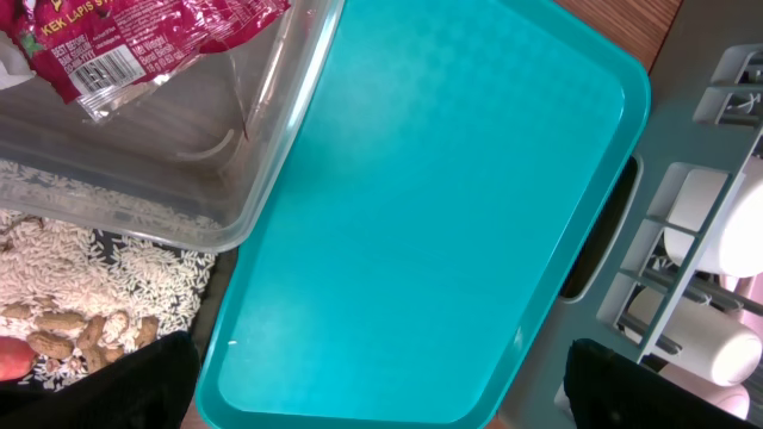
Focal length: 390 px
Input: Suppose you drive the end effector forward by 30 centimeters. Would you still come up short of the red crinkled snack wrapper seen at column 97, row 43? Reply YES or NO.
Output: NO
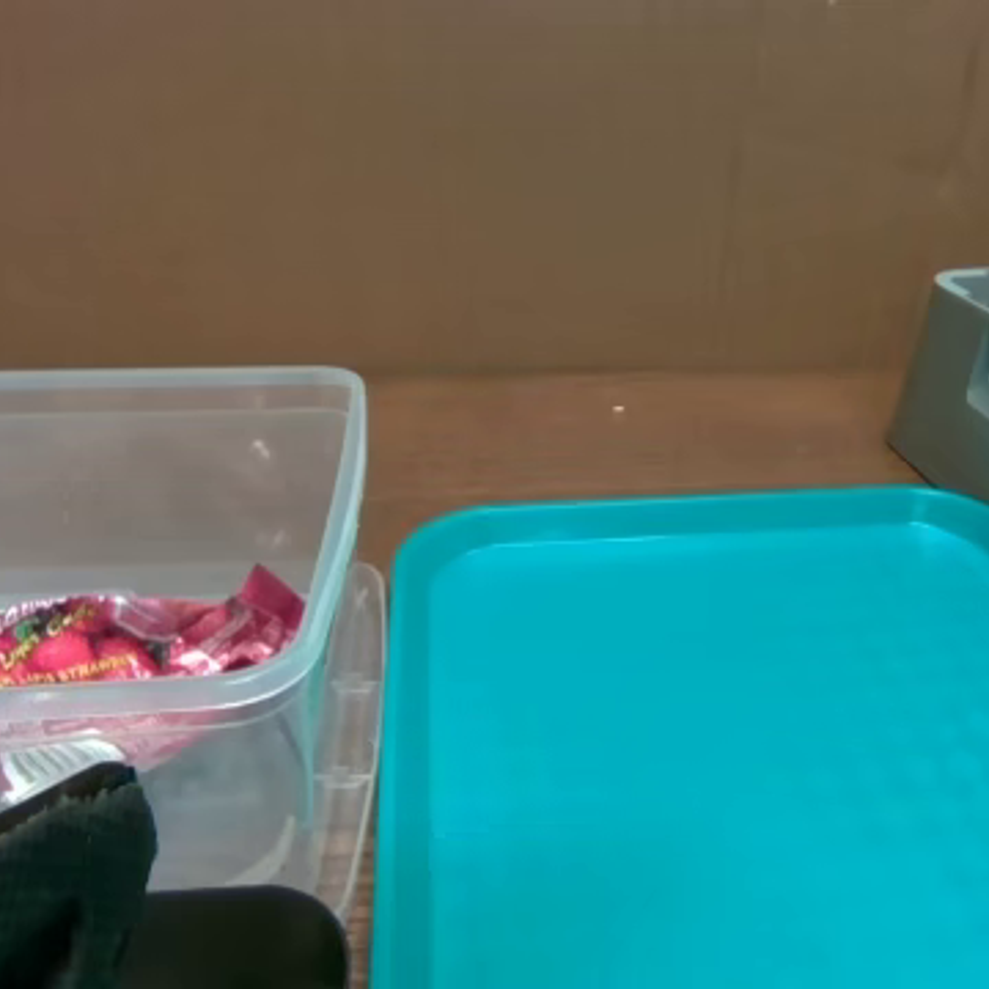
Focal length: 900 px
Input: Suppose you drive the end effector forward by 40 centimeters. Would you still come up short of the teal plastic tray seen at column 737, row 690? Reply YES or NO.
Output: NO
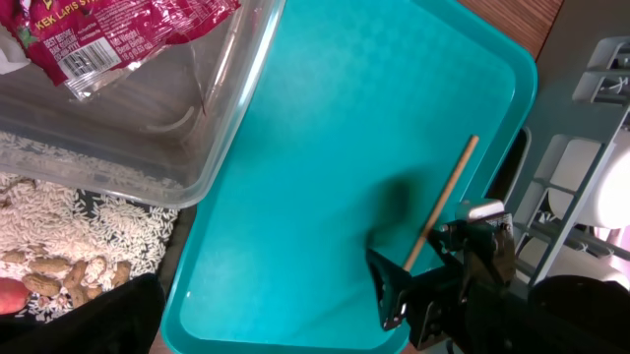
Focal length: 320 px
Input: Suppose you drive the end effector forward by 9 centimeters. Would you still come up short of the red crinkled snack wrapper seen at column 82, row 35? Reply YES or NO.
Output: YES
